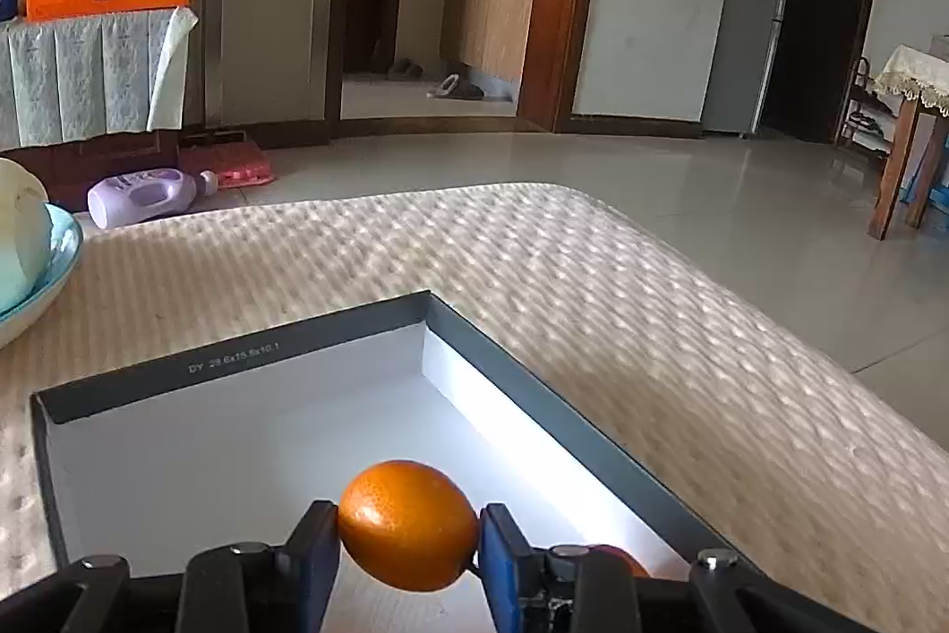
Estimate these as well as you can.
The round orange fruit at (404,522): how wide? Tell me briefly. 0.031 metres wide.
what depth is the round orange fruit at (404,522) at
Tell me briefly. Close to 0.139 metres.
